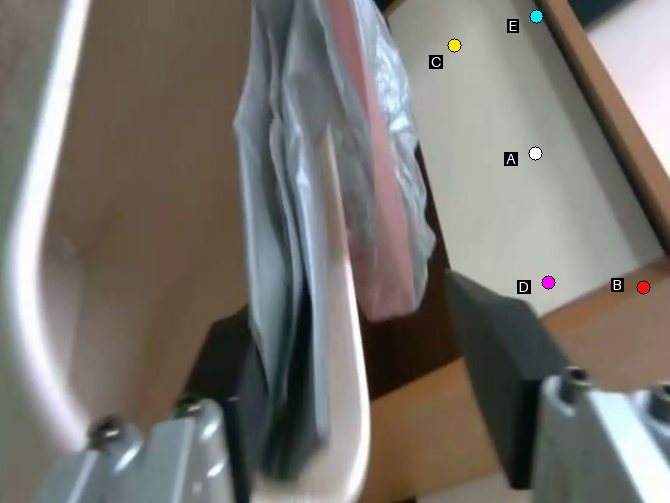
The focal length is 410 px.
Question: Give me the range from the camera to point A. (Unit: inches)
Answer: approximately 14.7 inches

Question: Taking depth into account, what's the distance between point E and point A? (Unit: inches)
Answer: approximately 4.7 inches

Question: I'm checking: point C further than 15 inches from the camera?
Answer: yes

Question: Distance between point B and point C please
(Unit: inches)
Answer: approximately 11.0 inches

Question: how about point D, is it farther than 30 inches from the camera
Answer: no

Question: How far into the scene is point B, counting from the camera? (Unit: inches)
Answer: approximately 11.5 inches

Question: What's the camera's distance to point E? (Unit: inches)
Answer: approximately 16.3 inches

